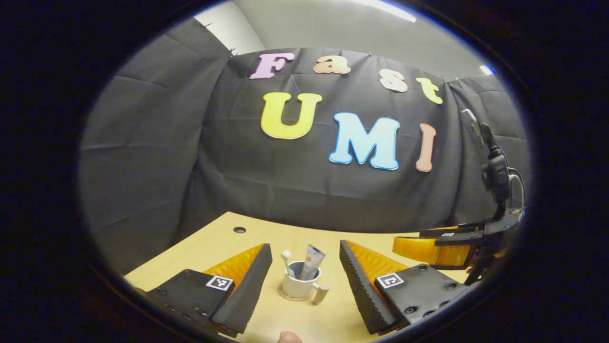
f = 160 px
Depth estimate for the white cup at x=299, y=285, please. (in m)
Around 0.285 m.
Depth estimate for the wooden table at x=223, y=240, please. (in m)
Around 0.528 m.
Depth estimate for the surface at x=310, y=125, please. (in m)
Around 0.860 m.
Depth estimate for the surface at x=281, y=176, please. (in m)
Around 0.872 m.
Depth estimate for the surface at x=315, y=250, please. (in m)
Around 0.316 m.
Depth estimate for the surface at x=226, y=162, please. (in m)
Around 0.912 m.
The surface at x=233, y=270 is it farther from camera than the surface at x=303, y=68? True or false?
False.
